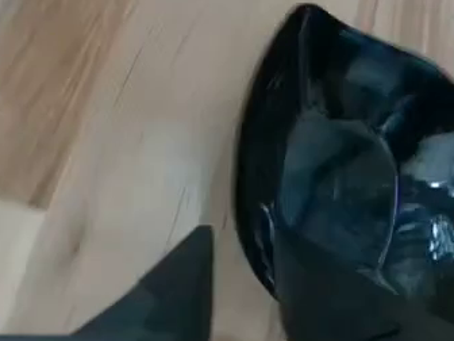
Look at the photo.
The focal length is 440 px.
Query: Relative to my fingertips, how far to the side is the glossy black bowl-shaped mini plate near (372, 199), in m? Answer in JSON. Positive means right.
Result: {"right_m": 0.030}
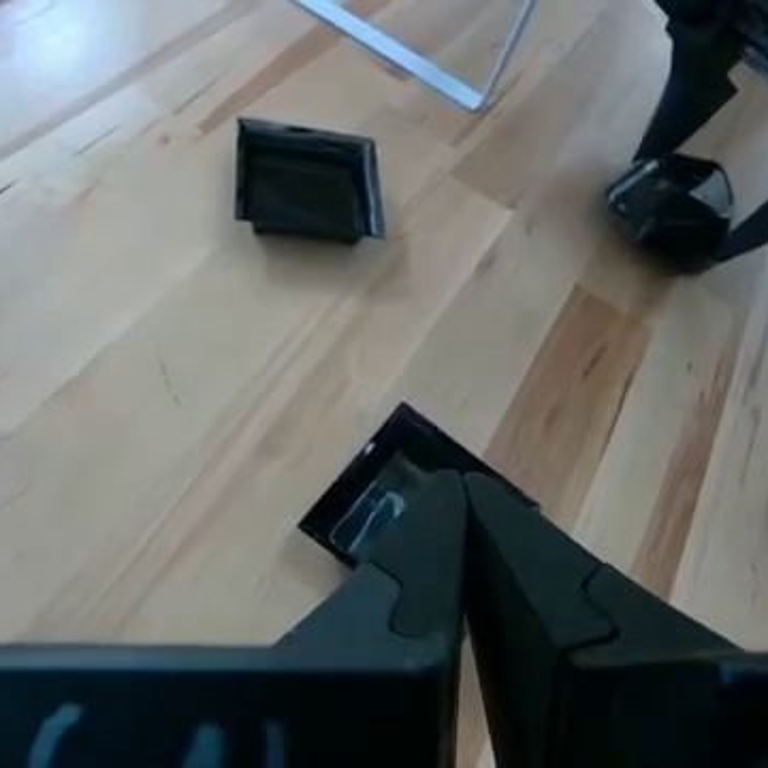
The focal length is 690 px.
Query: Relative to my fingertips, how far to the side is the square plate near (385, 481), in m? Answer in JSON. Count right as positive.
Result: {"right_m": -0.018}
